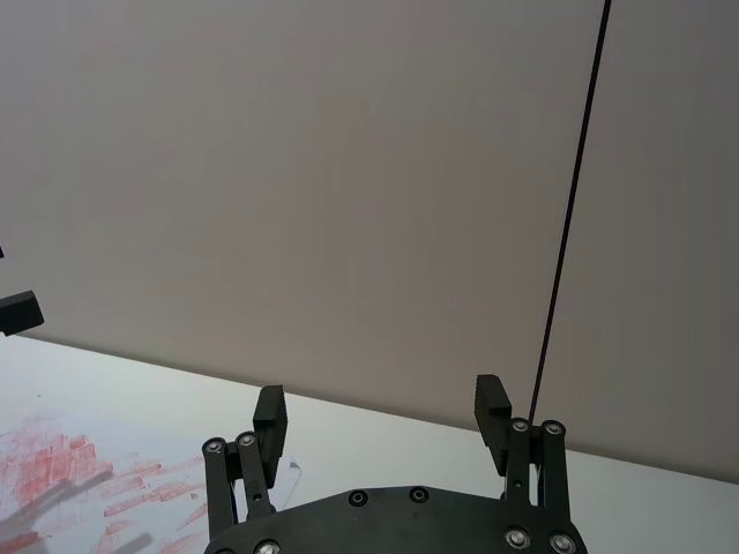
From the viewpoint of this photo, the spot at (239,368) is 527 millimetres away.
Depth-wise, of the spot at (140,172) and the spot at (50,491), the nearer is the spot at (50,491).
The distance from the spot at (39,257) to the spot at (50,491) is 305 millimetres.
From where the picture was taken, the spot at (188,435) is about 442 millimetres away.
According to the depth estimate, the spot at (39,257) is 554 millimetres from the camera.
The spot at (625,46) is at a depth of 343 millimetres.
